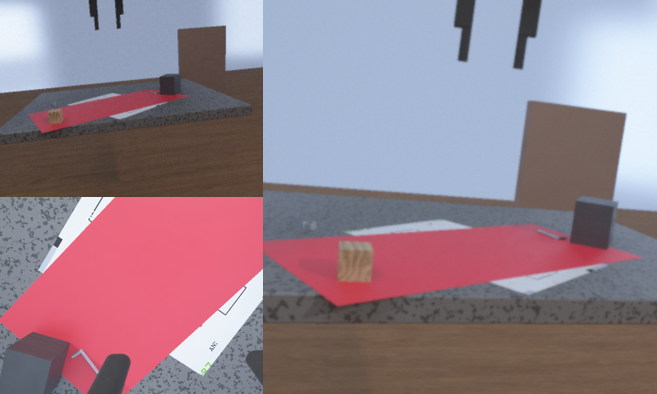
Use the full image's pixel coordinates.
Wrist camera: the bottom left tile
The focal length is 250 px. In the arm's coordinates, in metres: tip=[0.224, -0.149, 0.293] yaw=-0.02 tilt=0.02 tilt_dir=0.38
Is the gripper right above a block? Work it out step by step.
Block: pixel (32, 369)
Where the gripper would land: (170, 289)
Error right in the picture ≈ -0.181 m
Error up in the picture ≈ -0.088 m
Picture right, in the arm's axes = (cos(yaw), sin(yaw)) = (cos(-0.02), sin(-0.02)) = (1.000, -0.020)
Picture up, in the arm's axes = (-sin(yaw), cos(yaw)) = (0.020, 1.000)
Move = error right · picture right + error up · picture up = -0.181 · (1.000, -0.020) + (-0.088) · (0.020, 1.000) = (-0.183, -0.084) m
Goal = tip + move = (0.224, -0.149) + (-0.183, -0.084) = (0.041, -0.233) m
Length of the move = √((-0.183)² + (-0.084)²) = 0.201 m
Lined up (within 0.02 m)? 0.201 ≥ 0.02, so no
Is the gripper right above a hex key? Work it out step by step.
Hex key: pixel (86, 358)
Where the gripper would land: (170, 289)
Error right in the picture ≈ -0.131 m
Error up in the picture ≈ -0.103 m
Picture right, in the arm's axes = (cos(yaw), sin(yaw)) = (cos(-0.02), sin(-0.02)) = (1.000, -0.020)
Picture up, in the arm's axes = (-sin(yaw), cos(yaw)) = (0.020, 1.000)
Move = error right · picture right + error up · picture up = -0.131 · (1.000, -0.020) + (-0.103) · (0.020, 1.000) = (-0.133, -0.100) m
Goal = tip + move = (0.224, -0.149) + (-0.133, -0.100) = (0.091, -0.249) m
Length of the move = √((-0.133)² + (-0.100)²) = 0.166 m
Lined up (within 0.02 m)? 0.166 ≥ 0.02, so no
